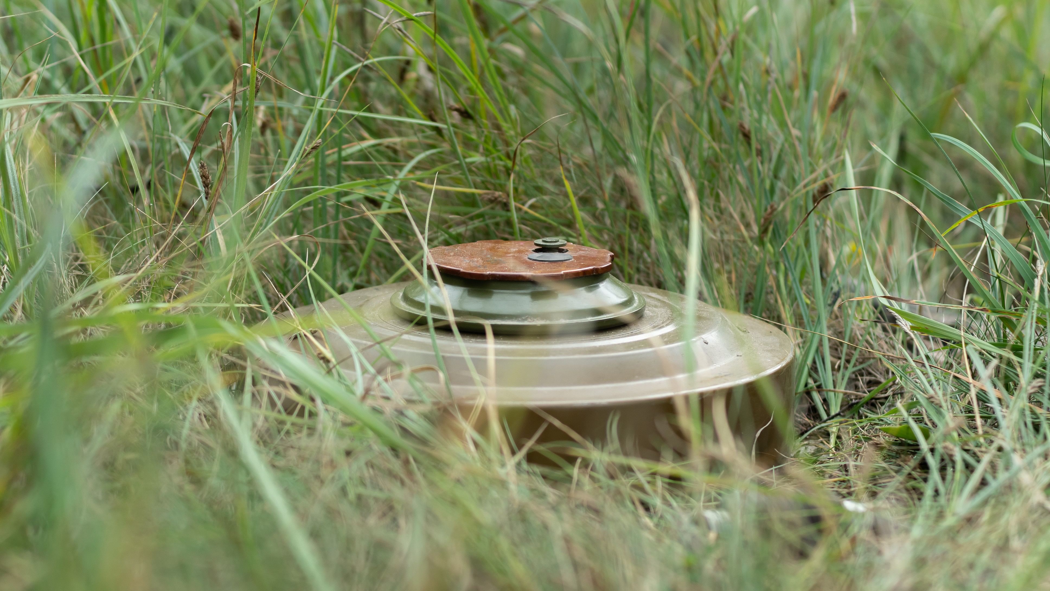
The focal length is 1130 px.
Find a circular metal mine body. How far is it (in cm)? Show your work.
Pixel: (569, 354)
Edges: (321, 312), (792, 392)
Size in the image = √((792 - 321)² + (392 - 312)²) = 478 px
Actual size ≈ 27.2 cm
Distance from the camera = focal length × actual size / size in the image = 1130 × 27.2 / 478 = 64.3 cm
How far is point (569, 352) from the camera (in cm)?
64.0
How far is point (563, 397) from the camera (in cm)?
60.9
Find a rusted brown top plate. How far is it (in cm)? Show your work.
Pixel: (517, 261)
Edges: (431, 257), (611, 263)
Size in the image = √((611 - 431)² + (263 - 257)²) = 180 px
Actual size ≈ 11.2 cm
Distance from the camera = focal length × actual size / size in the image = 1130 × 11.2 / 180 = 70.3 cm
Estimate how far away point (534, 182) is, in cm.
90.5
